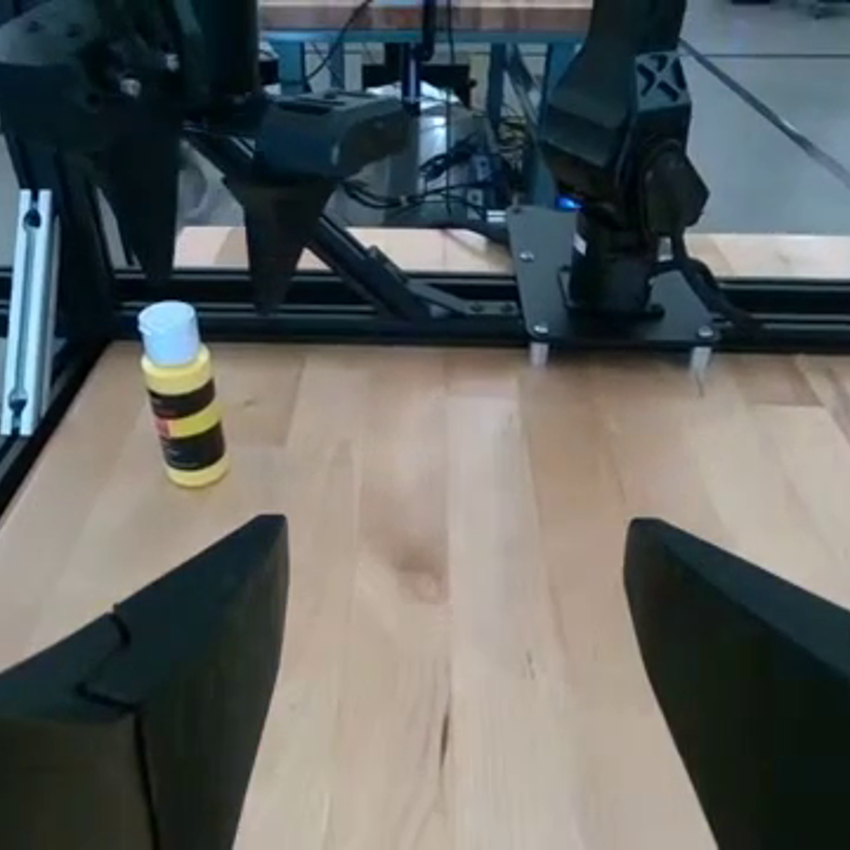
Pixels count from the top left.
| forward gripper travel left to the cap (mm) | 262 |
| TCP lateral offset to the cap (mm) | left: 119 |
